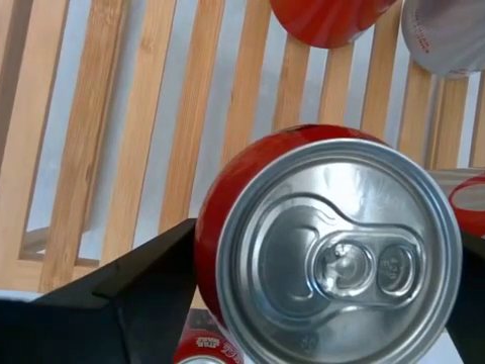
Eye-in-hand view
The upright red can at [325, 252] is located 36 millimeters from the end effector's fingertips.
